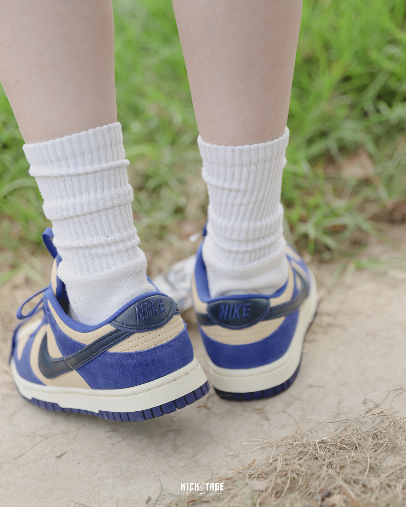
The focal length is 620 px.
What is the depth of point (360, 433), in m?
0.54
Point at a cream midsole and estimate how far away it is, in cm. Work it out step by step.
Position in the image: (117, 395)
Edge pixels: (25, 397), (206, 380)
Span in pixels = √((206 - 25)² + (397 - 380)²) = 182 px
Actual span ≈ 16.5 cm
Distance from the camera = focal length × actual span / span in pixels = 620 × 16.5 / 182 = 56.2 cm
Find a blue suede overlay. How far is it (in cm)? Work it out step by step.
Position in the image: (127, 361)
Edge pixels: (62, 354), (187, 363)
Span in pixels = √((187 - 62)² + (363 - 354)²) = 125 px
Actual span ≈ 11.3 cm
Distance from the camera = focal length × actual span / span in pixels = 620 × 11.3 / 125 = 56.0 cm
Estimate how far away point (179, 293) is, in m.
0.79
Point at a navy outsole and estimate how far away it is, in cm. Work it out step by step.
Position in the image: (132, 414)
Edge pixels: (27, 401), (208, 390)
Span in pixels = √((208 - 27)² + (401 - 390)²) = 181 px
Actual span ≈ 16.3 cm
Distance from the camera = focal length × actual span / span in pixels = 620 × 16.3 / 181 = 55.8 cm
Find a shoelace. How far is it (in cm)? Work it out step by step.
Position in the image: (34, 309)
Edge pixels: (19, 319), (47, 287)
Span in pixels = √((47 - 19)² + (319 - 287)²) = 43 px
Actual span ≈ 4.6 cm
Distance from the camera = focal length × actual span / span in pixels = 620 × 4.6 / 43 = 66.3 cm
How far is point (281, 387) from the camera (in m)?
0.63
